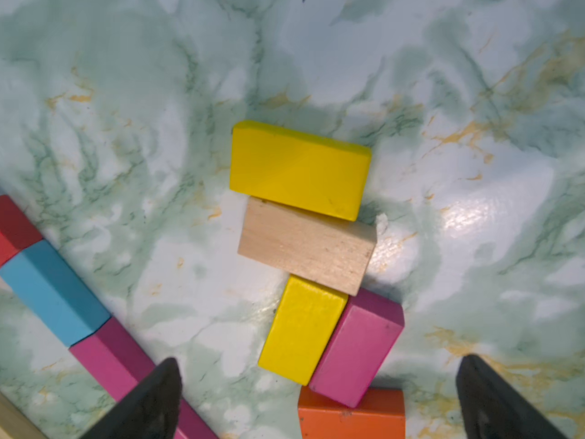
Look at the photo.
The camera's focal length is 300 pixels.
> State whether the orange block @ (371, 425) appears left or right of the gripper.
right
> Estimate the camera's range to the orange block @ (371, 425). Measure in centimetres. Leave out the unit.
16.9
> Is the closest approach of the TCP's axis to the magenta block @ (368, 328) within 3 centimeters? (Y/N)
N
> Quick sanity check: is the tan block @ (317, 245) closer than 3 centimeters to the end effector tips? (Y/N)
N
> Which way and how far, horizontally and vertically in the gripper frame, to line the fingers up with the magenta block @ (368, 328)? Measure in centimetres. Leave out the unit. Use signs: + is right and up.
(2.7, -3.0)
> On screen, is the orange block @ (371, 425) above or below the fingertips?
below
